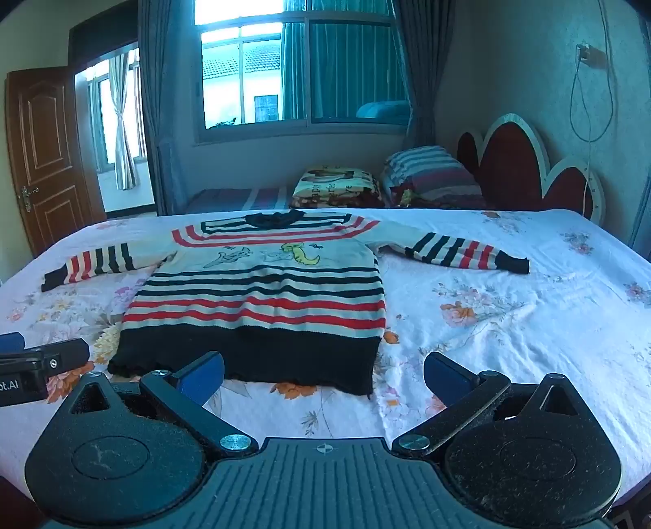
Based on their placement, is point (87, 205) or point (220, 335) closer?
point (220, 335)

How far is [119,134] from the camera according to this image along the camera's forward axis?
2.87 metres

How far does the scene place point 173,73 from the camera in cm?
156.8

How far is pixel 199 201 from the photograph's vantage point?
1.89 meters

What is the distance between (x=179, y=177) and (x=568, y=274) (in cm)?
233.4

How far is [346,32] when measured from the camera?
1.75 m

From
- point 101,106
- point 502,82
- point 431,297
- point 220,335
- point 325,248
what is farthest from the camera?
point 101,106

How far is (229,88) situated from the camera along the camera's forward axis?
6.661ft

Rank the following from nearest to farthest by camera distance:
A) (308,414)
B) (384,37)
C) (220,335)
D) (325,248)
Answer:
(308,414)
(220,335)
(325,248)
(384,37)

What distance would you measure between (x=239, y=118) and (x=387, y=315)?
2.36m

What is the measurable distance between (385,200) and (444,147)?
31.37 inches

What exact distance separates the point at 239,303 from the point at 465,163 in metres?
2.05

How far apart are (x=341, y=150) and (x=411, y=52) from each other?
36.76 inches

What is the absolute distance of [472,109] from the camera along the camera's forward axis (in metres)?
1.79

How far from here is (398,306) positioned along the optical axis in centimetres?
45.6

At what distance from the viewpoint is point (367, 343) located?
38.1cm

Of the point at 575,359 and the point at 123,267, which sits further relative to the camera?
the point at 123,267

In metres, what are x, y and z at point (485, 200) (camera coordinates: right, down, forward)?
(0.965, -0.488, 1.589)

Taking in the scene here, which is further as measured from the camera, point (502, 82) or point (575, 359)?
point (502, 82)

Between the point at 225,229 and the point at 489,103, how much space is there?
193.7cm

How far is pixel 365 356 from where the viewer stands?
0.36 metres

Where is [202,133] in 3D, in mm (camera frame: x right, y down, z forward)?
(-911, -1101, 1926)

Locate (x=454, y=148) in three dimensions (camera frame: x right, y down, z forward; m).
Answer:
(0.993, -1.021, 2.012)
